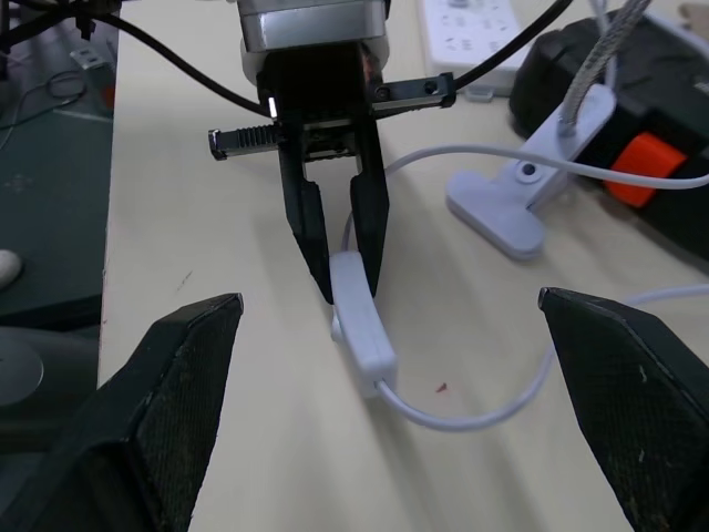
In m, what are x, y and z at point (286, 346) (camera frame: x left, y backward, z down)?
(0.033, -0.225, 0.041)

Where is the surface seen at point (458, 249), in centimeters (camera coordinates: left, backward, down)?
(-6.6, -26.9, -1.0)

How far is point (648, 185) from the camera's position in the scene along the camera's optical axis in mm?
253

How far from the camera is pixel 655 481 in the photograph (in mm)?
64

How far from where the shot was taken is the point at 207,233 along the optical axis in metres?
0.265

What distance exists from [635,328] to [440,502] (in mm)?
148

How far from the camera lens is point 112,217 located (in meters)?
0.267

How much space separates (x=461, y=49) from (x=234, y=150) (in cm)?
24.4

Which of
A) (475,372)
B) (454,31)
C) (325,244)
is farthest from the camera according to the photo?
(454,31)

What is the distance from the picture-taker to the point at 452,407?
0.213 meters

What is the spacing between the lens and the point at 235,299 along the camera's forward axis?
3.93 inches

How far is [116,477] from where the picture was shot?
56 mm

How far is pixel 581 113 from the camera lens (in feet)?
0.854

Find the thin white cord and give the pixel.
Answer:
[473,422]

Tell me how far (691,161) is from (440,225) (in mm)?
144

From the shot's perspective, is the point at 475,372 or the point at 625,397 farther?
the point at 475,372

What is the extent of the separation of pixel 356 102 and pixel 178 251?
14.3 centimetres

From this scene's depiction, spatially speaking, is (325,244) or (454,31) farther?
(454,31)
